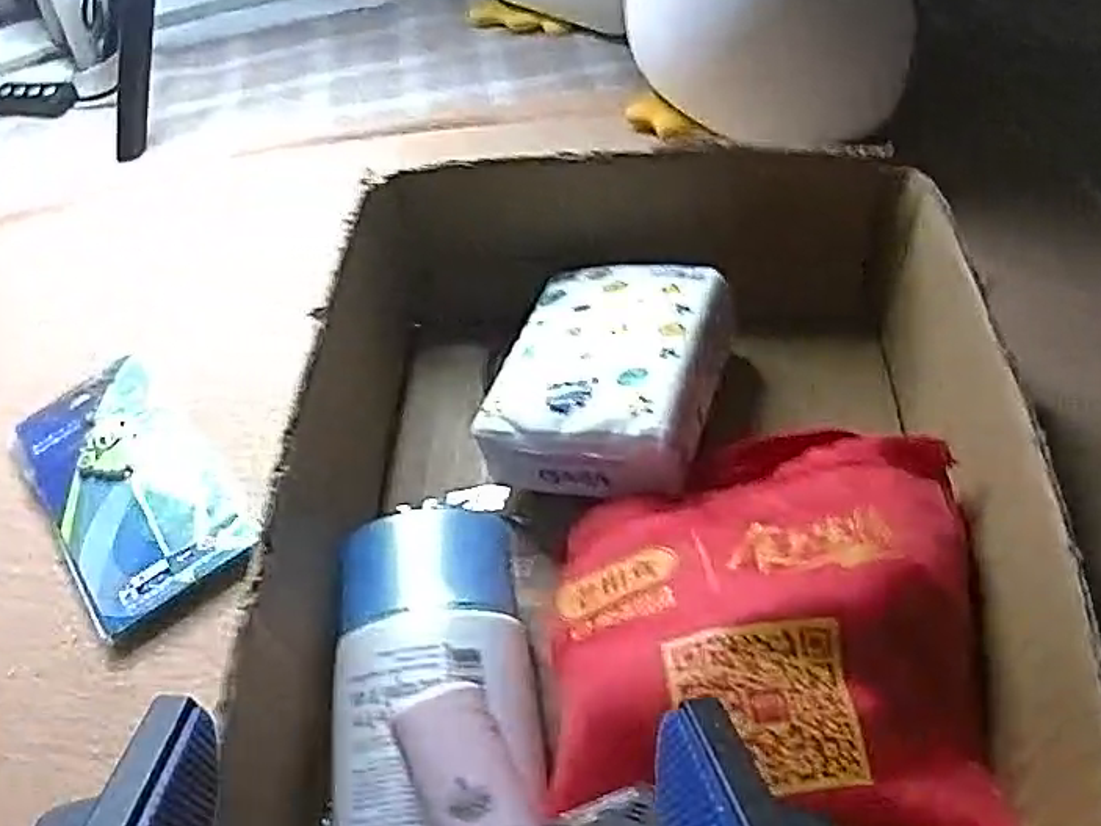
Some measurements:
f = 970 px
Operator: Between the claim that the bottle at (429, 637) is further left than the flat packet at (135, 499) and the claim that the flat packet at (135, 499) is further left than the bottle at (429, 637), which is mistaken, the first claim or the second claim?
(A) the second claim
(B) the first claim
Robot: (B) the first claim
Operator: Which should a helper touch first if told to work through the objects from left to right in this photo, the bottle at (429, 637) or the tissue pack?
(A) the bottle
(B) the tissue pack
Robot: (A) the bottle
